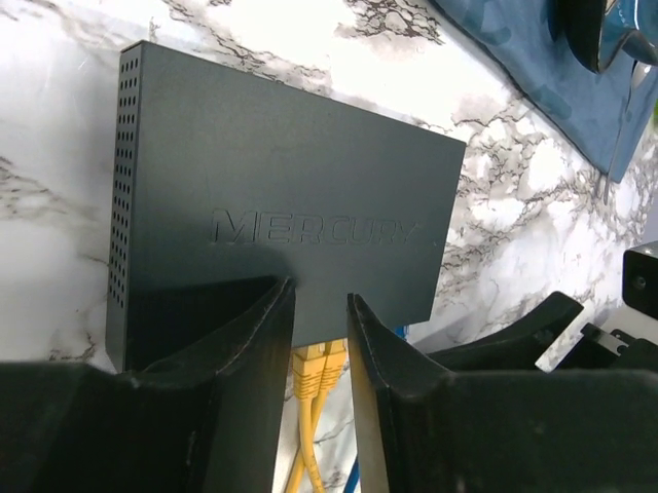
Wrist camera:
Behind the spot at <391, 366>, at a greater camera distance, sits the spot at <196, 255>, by 1.9 inches.
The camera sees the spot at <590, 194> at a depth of 16.1 inches.
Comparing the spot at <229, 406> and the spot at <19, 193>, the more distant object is the spot at <19, 193>.
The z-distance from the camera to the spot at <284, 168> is 5.6 inches.
